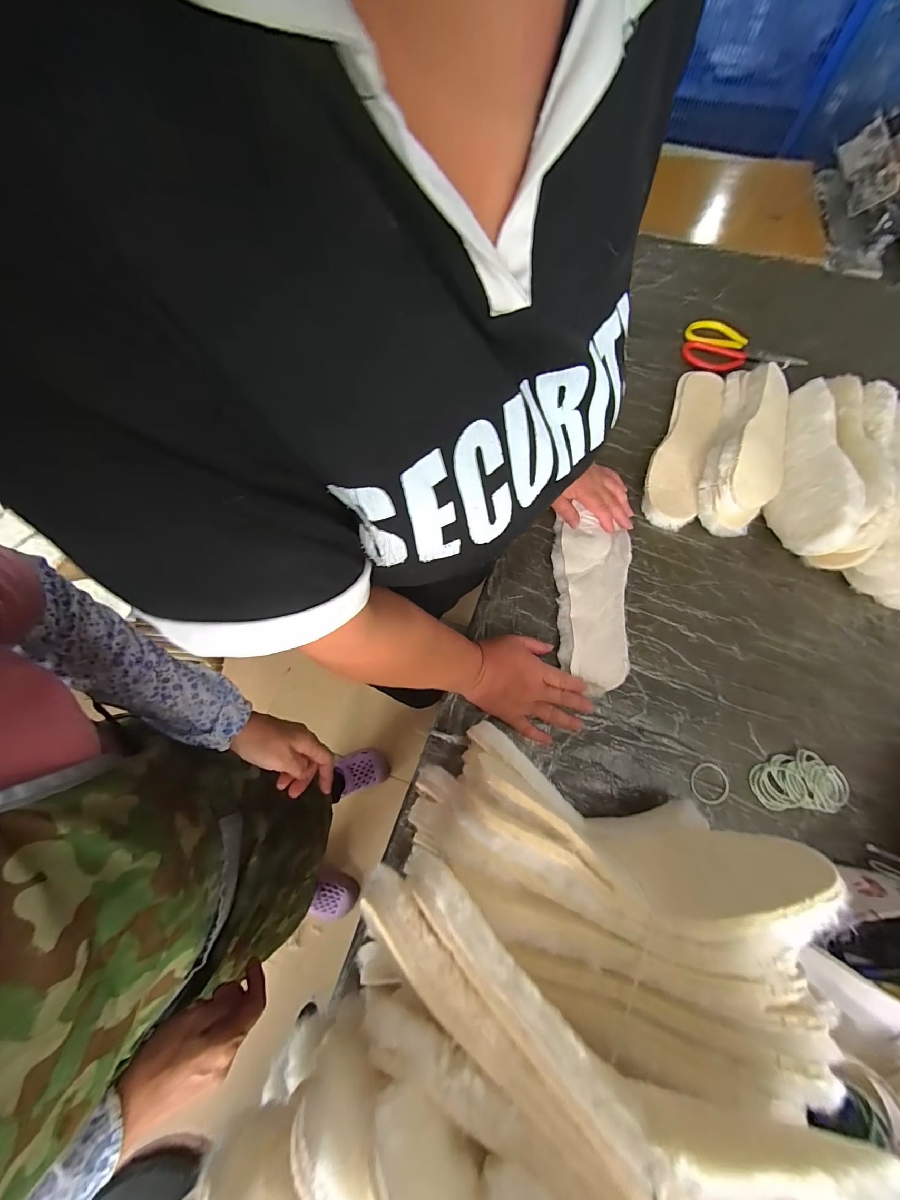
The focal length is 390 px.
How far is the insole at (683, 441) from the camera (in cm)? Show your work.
Edges: (703, 371), (664, 530)
True span ≈ 24.0 cm
Span in the image = √((703 - 664)² + (530 - 371)²) = 164 px
Depth = focal length × true span / span in the image = 390 × 24.0 / 164 = 57.1 cm
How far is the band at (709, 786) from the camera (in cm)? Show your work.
Edges: (709, 761), (709, 806)
True span ≈ 5.1 cm
Span in the image = 806 - 761 = 45 px
Depth = focal length × true span / span in the image = 390 × 5.1 / 45 = 44.2 cm
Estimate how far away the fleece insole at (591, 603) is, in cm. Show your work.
Edges: (590, 515), (590, 695)
True span ≈ 23.0 cm
Span in the image = 695 - 515 = 180 px
Depth = focal length × true span / span in the image = 390 × 23.0 / 180 = 49.8 cm
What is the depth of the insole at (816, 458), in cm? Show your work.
Edges: (828, 381), (788, 550)
True span ≈ 23.2 cm
Span in the image = √((828 - 788)² + (550 - 381)²) = 174 px
Depth = focal length × true span / span in the image = 390 × 23.2 / 174 = 52.0 cm
